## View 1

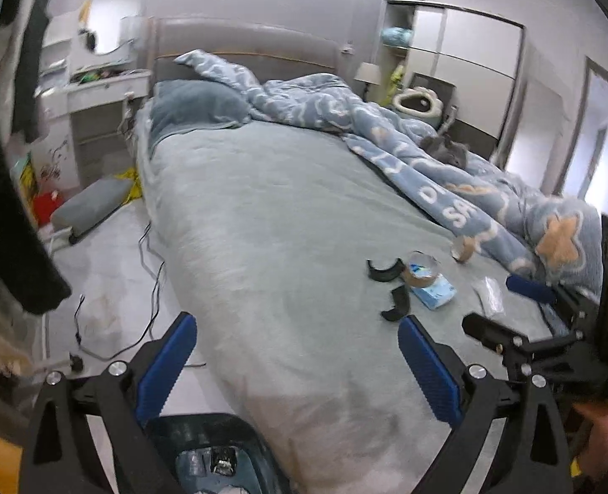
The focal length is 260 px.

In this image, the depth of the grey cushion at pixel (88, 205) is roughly 88.7 centimetres.
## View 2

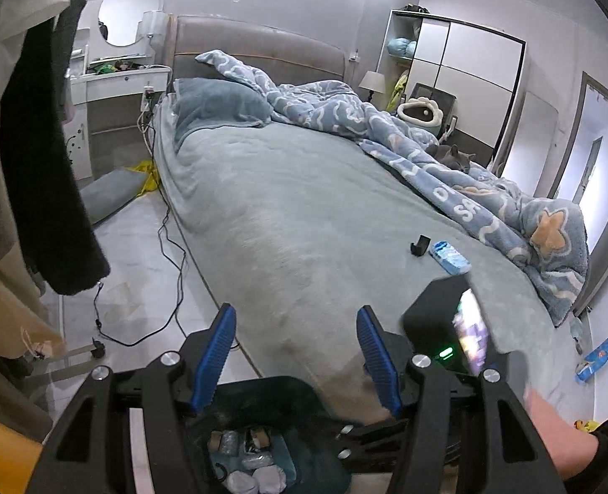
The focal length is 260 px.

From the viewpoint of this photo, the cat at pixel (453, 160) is 78.5 centimetres away.
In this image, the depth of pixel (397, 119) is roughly 101.4 centimetres.
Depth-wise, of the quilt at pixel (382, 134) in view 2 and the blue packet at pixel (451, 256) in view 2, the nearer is the blue packet.
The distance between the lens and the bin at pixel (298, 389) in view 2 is 35.7 centimetres.
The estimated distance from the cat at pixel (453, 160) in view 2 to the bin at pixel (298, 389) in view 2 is 87.8 centimetres.
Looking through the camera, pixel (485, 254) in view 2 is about 46.4 centimetres away.
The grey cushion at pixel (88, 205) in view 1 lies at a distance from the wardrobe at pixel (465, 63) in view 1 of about 283.9 centimetres.
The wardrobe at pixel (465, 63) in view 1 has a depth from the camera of 145.3 centimetres.
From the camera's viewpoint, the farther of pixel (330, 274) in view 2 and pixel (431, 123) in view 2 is pixel (431, 123) in view 2.
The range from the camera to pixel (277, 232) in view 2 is 42.0 centimetres.
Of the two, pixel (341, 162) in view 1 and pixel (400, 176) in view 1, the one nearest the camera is pixel (400, 176) in view 1.
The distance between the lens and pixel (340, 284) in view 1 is 30.6 centimetres.
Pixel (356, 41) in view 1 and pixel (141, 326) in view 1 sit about 273.1 centimetres from each other.
